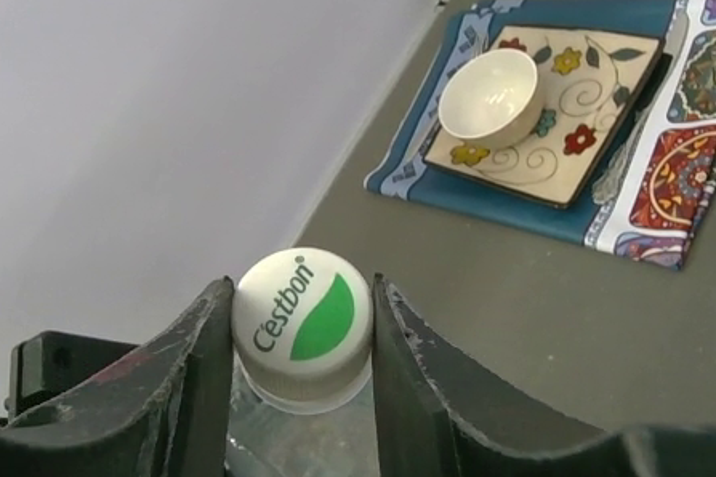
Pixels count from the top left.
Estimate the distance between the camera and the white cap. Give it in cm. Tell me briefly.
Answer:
Roughly 13.2 cm.
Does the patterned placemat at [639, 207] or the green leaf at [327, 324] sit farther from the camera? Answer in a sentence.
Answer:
My answer is the patterned placemat.
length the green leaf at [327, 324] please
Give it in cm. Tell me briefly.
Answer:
Approximately 1.8 cm.
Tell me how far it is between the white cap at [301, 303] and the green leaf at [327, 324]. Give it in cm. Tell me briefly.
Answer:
Looks like 0.7 cm.
